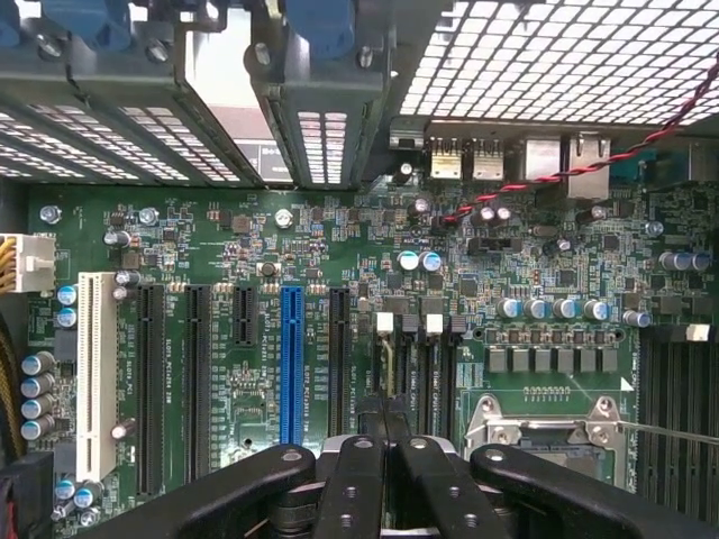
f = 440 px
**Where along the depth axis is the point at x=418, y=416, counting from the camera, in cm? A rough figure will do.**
Around 20 cm.

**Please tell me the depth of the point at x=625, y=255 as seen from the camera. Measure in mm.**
The camera is 205 mm from the point at x=625, y=255.

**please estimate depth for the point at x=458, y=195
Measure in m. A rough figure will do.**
It's about 0.20 m away.

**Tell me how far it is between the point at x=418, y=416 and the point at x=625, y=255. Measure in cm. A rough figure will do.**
approx 12 cm

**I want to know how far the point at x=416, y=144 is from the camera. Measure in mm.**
The camera is 173 mm from the point at x=416, y=144.

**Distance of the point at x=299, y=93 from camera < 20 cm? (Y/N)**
Y

